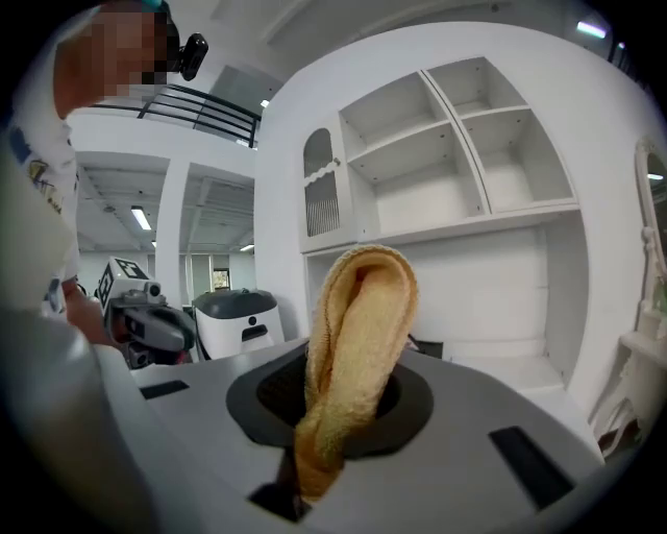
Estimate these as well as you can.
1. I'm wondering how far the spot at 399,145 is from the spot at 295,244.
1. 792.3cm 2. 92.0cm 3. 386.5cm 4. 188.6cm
2
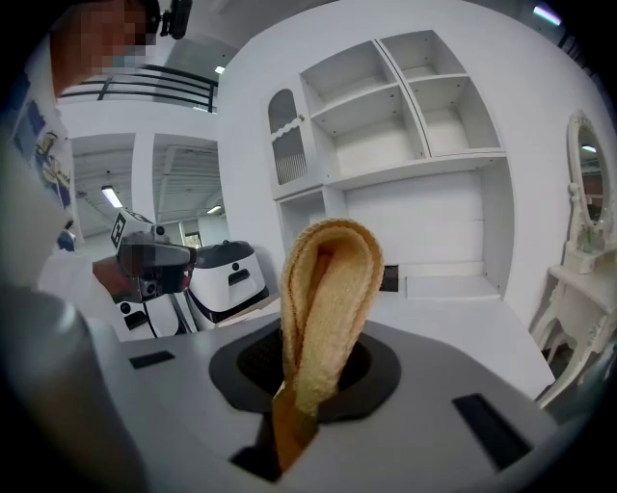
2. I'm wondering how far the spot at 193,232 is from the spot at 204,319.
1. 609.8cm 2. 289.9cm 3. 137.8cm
1
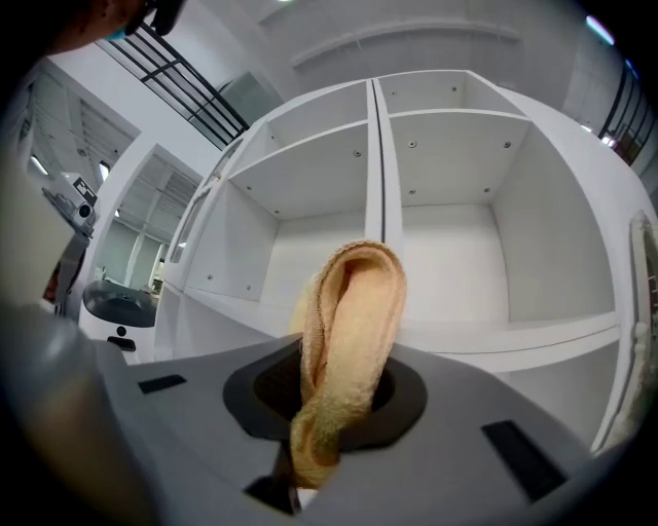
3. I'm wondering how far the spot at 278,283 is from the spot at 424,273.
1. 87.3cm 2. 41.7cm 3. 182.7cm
2
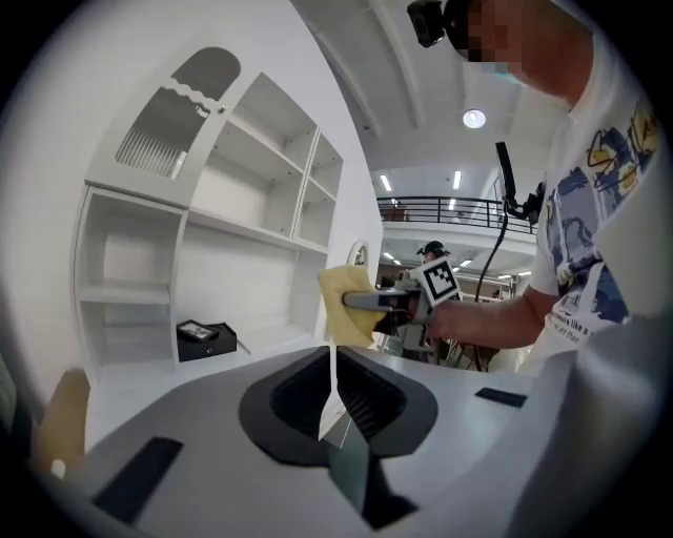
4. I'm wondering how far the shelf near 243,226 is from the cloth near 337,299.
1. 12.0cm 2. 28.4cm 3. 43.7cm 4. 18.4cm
3
